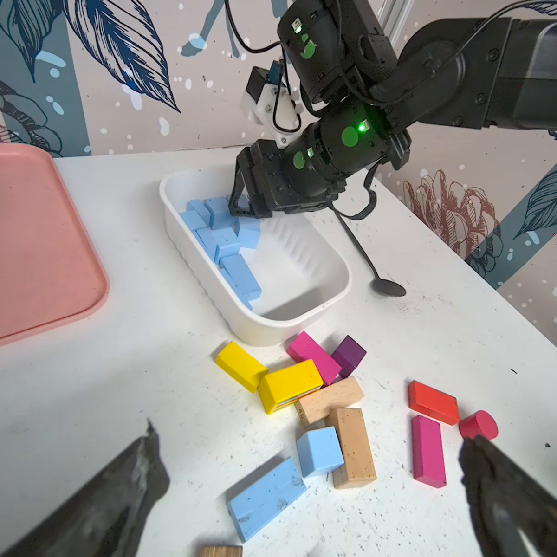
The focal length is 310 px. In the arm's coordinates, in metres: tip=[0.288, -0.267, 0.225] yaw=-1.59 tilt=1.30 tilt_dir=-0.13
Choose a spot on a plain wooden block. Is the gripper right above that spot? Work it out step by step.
Plain wooden block: at (352, 445)
Spot straight below the gripper: (210, 551)
Error right in the image: about 0.110 m
Error up in the image: about 0.072 m
Image right, in the arm's axes = (cos(yaw), sin(yaw)) = (cos(-1.59), sin(-1.59)) = (-0.019, -1.000)
Image up, in the arm's axes = (-sin(yaw), cos(yaw)) = (1.000, -0.019)
Move = error right * image right + error up * image up = 0.110 * (-0.019, -1.000) + 0.072 * (1.000, -0.019) = (0.070, -0.111) m
Goal = tip + move = (0.288, -0.267) + (0.070, -0.111) = (0.358, -0.378) m
Length of the move = sqrt(0.070^2 + (-0.111)^2) = 0.131 m
Lined up (within 0.02 m)? 0.131 >= 0.02, so no
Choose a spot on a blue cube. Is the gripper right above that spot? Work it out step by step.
Blue cube: at (320, 450)
Spot straight below the gripper: (210, 551)
Error right in the image: about 0.078 m
Error up in the image: about 0.065 m
Image right, in the arm's axes = (cos(yaw), sin(yaw)) = (cos(-1.59), sin(-1.59)) = (-0.019, -1.000)
Image up, in the arm's axes = (-sin(yaw), cos(yaw)) = (1.000, -0.019)
Move = error right * image right + error up * image up = 0.078 * (-0.019, -1.000) + 0.065 * (1.000, -0.019) = (0.064, -0.079) m
Goal = tip + move = (0.288, -0.267) + (0.064, -0.079) = (0.352, -0.346) m
Length of the move = sqrt(0.064^2 + (-0.079)^2) = 0.102 m
Lined up (within 0.02 m)? 0.102 >= 0.02, so no
